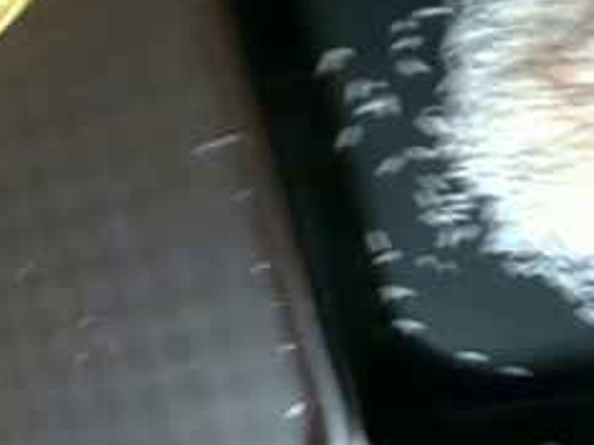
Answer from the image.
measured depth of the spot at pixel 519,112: 24.4 centimetres
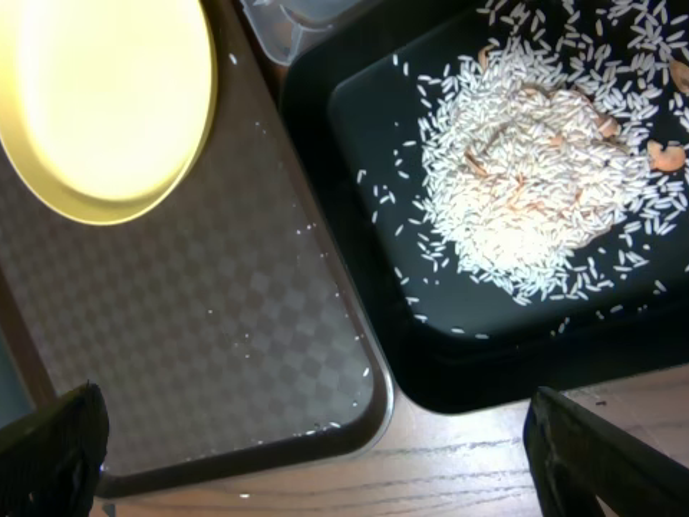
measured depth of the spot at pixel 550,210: 23.0 centimetres
